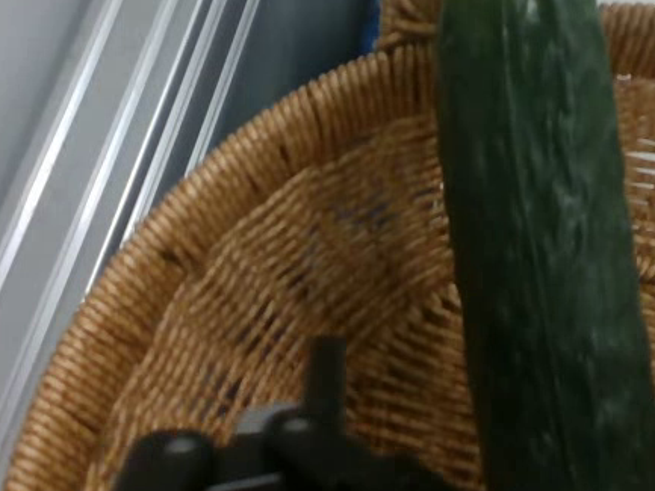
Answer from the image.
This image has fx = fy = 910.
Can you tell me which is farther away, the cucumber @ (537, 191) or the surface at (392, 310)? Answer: the surface at (392, 310)
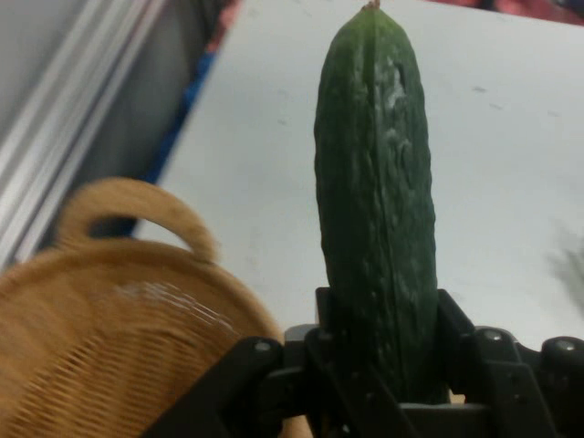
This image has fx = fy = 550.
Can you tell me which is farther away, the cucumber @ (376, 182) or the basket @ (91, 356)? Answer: the basket
